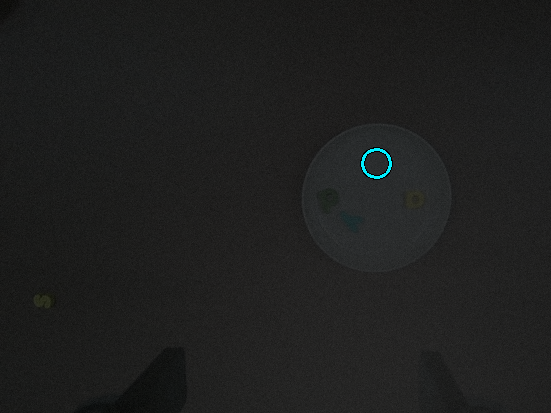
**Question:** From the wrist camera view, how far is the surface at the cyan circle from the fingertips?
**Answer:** Around 402 mm.

